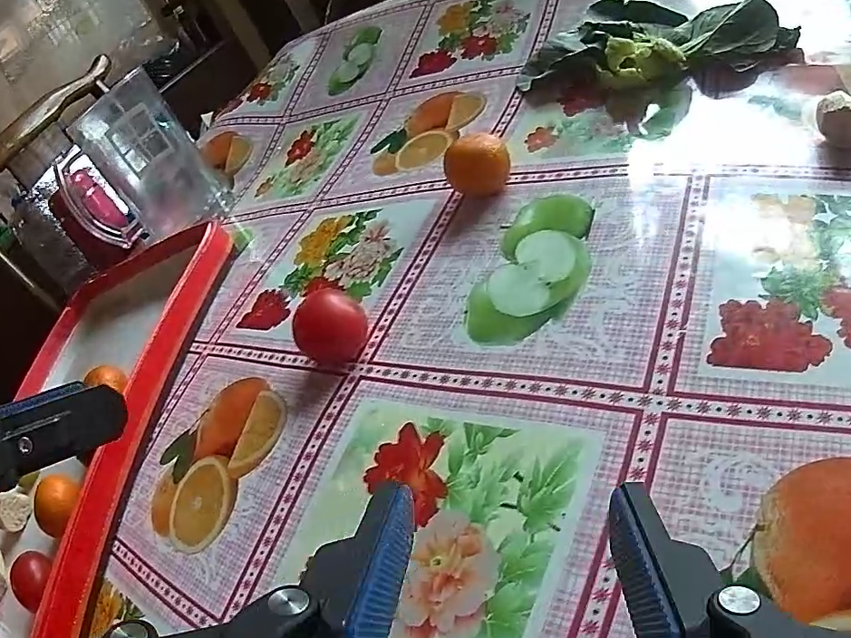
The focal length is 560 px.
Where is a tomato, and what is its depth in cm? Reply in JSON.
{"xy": [329, 323], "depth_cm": 22.2}
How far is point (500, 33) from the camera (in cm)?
38.0
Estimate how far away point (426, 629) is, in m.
0.148
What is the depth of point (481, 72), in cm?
36.7
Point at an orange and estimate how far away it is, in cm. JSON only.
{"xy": [478, 163], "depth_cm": 25.9}
